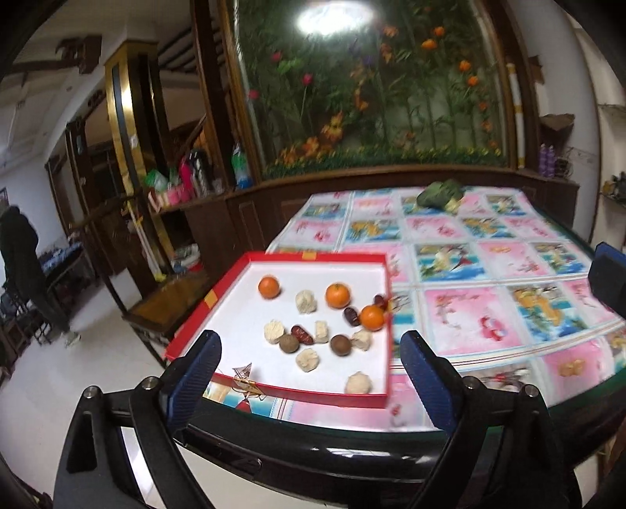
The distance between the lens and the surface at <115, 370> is 111.3 cm.
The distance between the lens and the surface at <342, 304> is 30.5 cm.
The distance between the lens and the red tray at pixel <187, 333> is 28.3 cm.
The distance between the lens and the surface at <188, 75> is 284.6 cm.
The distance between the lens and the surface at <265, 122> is 136.1 cm.
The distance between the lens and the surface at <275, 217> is 159.8 cm.
